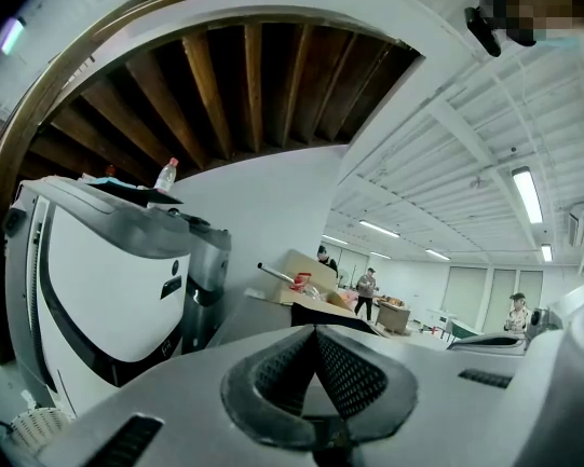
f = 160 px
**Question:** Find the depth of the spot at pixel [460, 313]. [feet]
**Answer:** About 10.2 ft

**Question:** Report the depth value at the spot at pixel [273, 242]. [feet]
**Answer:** About 5.2 ft

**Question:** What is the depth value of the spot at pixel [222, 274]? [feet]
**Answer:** About 3.8 ft

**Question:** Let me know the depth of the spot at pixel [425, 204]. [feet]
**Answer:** About 7.6 ft

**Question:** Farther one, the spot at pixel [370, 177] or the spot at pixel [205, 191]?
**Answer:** The spot at pixel [370, 177]

